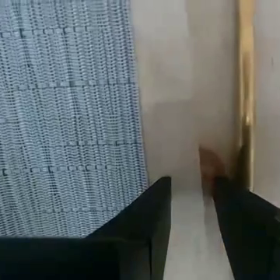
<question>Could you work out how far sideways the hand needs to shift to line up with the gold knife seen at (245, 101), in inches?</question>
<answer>0.8 right</answer>
